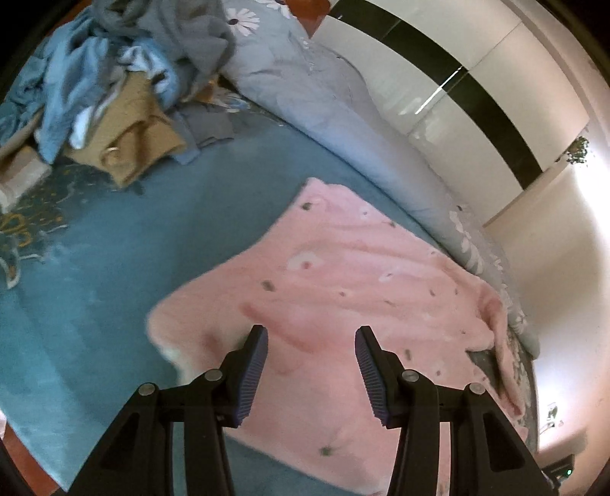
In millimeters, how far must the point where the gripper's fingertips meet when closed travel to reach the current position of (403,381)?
67

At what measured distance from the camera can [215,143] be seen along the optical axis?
296mm

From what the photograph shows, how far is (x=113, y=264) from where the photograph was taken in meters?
0.139

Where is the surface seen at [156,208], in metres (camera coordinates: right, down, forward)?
(-0.149, -0.059, 0.188)

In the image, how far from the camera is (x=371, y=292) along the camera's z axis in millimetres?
267

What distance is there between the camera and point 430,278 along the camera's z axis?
0.387 metres

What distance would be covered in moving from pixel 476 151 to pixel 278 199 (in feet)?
5.980

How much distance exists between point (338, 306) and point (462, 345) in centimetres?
25.3

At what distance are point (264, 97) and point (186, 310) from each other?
1.768ft

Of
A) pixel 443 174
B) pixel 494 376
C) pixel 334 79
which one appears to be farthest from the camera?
pixel 443 174

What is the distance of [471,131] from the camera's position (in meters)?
1.197

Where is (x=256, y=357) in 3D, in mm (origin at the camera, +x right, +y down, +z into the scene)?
(-23, 39, 97)

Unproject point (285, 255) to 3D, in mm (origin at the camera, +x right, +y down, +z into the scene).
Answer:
(-22, -12, 222)

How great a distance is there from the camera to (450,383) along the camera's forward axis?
0.254m

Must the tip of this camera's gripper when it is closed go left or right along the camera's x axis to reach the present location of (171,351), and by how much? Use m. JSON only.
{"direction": "left", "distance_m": 0.074}

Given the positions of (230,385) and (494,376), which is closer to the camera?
(230,385)

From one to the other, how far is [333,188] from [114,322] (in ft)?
0.976

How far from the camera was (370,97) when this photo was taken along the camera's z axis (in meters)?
1.183

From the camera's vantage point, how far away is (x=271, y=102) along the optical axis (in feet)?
1.467

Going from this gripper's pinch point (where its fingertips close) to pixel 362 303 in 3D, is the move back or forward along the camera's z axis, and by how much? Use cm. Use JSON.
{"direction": "forward", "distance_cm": 11.4}

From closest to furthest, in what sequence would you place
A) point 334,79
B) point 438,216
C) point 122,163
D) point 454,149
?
point 122,163 < point 438,216 < point 334,79 < point 454,149

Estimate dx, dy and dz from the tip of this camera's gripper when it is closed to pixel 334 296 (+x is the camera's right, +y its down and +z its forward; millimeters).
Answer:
(25, -8, 91)

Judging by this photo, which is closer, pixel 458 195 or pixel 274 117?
pixel 274 117

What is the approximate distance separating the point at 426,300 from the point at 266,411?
0.311m

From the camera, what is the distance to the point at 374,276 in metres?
0.288

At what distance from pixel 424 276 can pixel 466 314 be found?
0.144 metres
